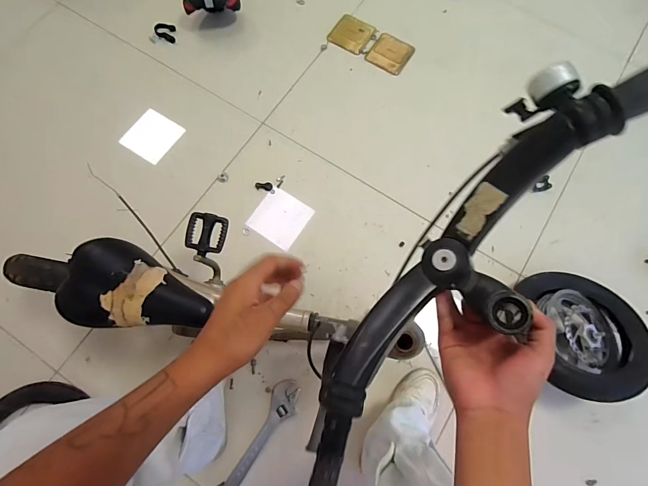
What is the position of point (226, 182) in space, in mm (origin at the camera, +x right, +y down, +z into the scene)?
(-260, -160, 963)

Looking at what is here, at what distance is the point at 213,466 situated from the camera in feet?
2.509

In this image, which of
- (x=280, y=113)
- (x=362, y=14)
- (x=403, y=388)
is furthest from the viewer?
(x=362, y=14)

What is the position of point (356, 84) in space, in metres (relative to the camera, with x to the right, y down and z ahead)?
(0.097, -0.473, 1.075)

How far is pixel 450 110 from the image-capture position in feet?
3.343

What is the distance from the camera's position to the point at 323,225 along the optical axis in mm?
941

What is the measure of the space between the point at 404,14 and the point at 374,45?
17.4cm

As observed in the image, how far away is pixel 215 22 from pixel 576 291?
1254mm

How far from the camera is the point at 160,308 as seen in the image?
514 millimetres

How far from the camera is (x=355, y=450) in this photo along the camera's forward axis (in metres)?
0.798

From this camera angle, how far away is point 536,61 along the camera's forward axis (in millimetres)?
1014

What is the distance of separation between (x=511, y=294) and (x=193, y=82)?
1043 mm

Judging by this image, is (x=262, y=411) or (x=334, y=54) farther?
(x=334, y=54)

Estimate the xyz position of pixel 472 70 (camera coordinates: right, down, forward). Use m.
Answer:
(0.431, -0.501, 1.048)

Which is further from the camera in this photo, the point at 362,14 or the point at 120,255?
the point at 362,14

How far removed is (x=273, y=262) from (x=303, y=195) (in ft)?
2.024

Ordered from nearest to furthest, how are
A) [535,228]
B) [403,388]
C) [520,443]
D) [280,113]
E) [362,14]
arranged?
[520,443]
[403,388]
[535,228]
[280,113]
[362,14]

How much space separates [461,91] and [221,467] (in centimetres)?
112.9

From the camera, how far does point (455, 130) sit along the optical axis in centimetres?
100.2

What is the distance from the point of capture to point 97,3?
117.6 centimetres

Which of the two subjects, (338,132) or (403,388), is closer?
(403,388)

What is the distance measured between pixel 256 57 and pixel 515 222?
34.93 inches

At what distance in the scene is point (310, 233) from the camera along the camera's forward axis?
935mm
